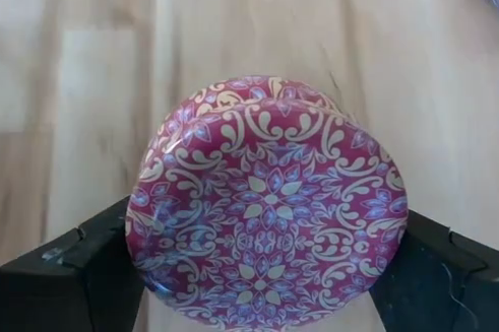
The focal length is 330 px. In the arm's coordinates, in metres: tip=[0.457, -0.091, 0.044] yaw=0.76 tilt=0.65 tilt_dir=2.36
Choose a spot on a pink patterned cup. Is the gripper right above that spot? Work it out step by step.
Pink patterned cup: at (266, 205)
Spot straight below the gripper: (253, 210)
Offset right in the picture ≈ 0.000 m
Offset up in the picture ≈ -0.004 m
Picture right, in the arm's axes = (cos(yaw), sin(yaw)) = (cos(0.76), sin(0.76)) = (0.725, 0.689)
Picture up, in the arm's axes = (-sin(yaw), cos(yaw)) = (-0.689, 0.725)
Move = offset right · picture right + offset up · picture up = 0.000 · (0.725, 0.689) + (-0.004) · (-0.689, 0.725) = (0.003, -0.003) m
New position = tip + move = (0.457, -0.091) + (0.003, -0.003) = (0.460, -0.094) m
Distance to move = √(0.003² + (-0.003)²) = 0.004 m
Lined up (within 0.02 m)? 0.004 < 0.02, so yes
